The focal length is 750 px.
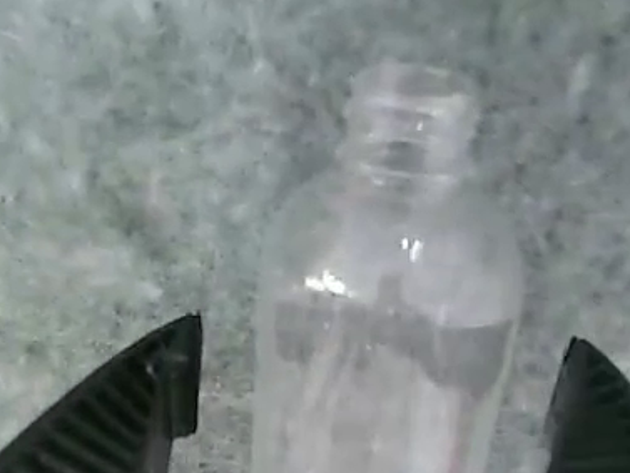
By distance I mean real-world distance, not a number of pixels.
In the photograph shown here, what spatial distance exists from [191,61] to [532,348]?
83mm

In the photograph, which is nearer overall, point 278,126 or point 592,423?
point 592,423

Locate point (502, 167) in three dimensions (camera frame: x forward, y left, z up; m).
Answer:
(0.130, -0.032, 0.012)

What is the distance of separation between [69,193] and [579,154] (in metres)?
0.090

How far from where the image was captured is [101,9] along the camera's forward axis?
122mm

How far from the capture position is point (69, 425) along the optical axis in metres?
0.103

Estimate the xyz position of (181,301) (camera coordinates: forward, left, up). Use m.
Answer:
(0.146, 0.026, -0.013)

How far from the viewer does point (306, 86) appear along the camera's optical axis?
12.6cm

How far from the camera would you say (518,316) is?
14.1 centimetres

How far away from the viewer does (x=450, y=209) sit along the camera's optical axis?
0.428 ft

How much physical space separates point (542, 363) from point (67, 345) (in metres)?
0.093

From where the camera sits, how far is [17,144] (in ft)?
0.433

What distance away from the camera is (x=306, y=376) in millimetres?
134

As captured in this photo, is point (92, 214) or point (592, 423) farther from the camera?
point (92, 214)

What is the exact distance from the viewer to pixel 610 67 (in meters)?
0.122

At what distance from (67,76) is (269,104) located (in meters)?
0.035

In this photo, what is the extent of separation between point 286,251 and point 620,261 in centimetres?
6.0

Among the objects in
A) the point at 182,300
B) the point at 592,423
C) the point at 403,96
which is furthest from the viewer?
the point at 182,300

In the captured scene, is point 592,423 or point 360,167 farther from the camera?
point 360,167

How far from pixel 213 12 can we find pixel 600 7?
61 millimetres

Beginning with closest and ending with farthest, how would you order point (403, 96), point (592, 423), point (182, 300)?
point (592, 423) → point (403, 96) → point (182, 300)

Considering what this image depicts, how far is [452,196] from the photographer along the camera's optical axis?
13.1 cm

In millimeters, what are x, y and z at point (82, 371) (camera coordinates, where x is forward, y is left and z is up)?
(154, 48, -28)
